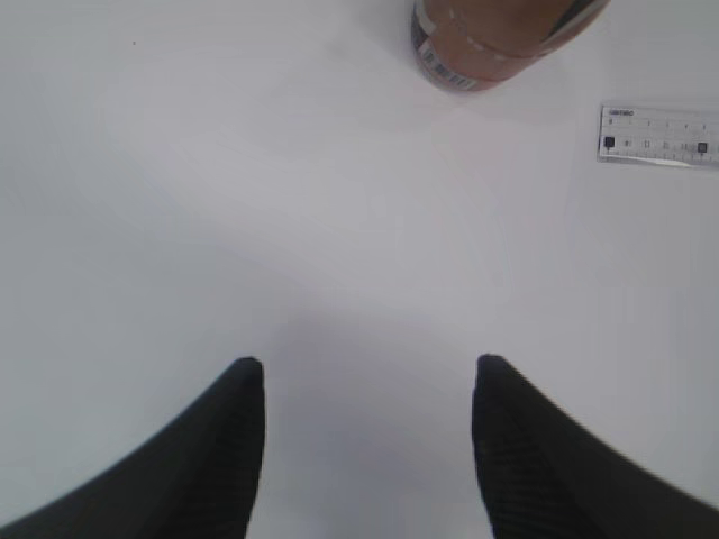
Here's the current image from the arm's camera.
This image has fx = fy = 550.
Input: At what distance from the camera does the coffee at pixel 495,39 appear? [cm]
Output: Its depth is about 19.6 cm.
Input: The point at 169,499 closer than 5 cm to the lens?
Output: no
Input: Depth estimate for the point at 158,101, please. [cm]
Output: Roughly 23.9 cm from the viewpoint.
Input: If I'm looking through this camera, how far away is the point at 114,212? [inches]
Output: 9.4 in, roughly.
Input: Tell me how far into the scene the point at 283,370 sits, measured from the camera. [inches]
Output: Depth: 10.1 in.
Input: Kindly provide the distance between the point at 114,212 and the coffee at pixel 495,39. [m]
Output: Best guess: 0.169 m.
